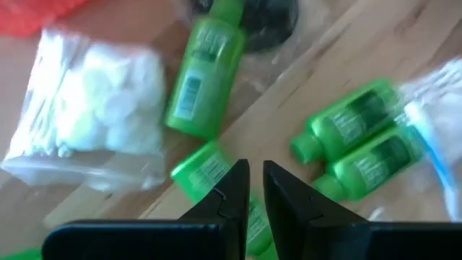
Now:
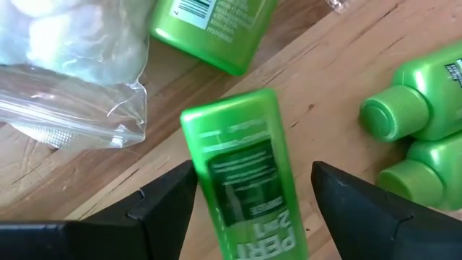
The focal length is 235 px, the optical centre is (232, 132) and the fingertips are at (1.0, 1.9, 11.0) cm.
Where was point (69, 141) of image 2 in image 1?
[119, 188]
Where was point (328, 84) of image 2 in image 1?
[268, 134]
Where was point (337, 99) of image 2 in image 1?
[275, 142]
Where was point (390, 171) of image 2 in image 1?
[315, 183]
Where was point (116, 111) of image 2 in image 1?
[146, 168]
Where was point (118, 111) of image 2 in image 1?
[147, 168]
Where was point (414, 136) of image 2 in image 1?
[323, 160]
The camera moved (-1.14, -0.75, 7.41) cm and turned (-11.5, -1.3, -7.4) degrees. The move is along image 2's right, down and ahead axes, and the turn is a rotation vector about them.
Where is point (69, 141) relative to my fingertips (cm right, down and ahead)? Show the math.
Match in image 1: (119, 188)
Lens distortion: small
Corrected for the turn = (119, 188) rotated by (11.5, 1.3, 7.4) degrees = (125, 126)
Parallax in x = 125 - 69 = 56 px
Pixels from centre = 125 - 232 = -107 px
Depth = (focal length · move right - pixels from centre · move ahead) / parallax = (235 · (-1.14) - (-107) · 7.41) / 56 = (-267.9 - (-792.87)) / 56 = 524.97 / 56 = 9.4 cm
Right of the camera = (x - centre x) · depth / focal length = (69 - 232) · 9.4 / 235 = -6.5 cm
Down from the camera = (y - centre y) · depth / focal length = (141 - 132) · 9.4 / 235 = 0.4 cm
From the fingertips = (right, down, depth) - fingertips = (-6.5, 0.4, 9.4) - (1.0, 1.9, 11.0) = (-7.5, -1.5, -1.6) cm
Between the fingers? no
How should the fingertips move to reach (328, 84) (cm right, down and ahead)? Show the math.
Match in image 1: (268, 134)
Lens distortion: small
Corrected for the turn = (268, 134) rotated by (11.5, 1.3, 7.4) degrees = (277, 91)
Parallax in x = 277 - 328 = -51 px
Pixels from centre = 277 - 232 = 45 px
Depth = (focal length · move right - pixels from centre · move ahead) / parallax = (235 · (-1.14) - 45 · 7.41) / (-51) = (-267.9 - 333.45) / (-51) = -601.35 / (-51) = 11.8 cm
Right of the camera = (x - centre x) · depth / focal length = (328 - 232) · 11.8 / 235 = 4.8 cm
Down from the camera = (y - centre y) · depth / focal length = (84 - 132) · 11.8 / 235 = -2.4 cm
From the fingertips = (right, down, depth) - fingertips = (4.8, -2.4, 11.8) - (1.0, 1.9, 11.0) = (3.8, -4.3, 0.8) cm
Between the fingers? no
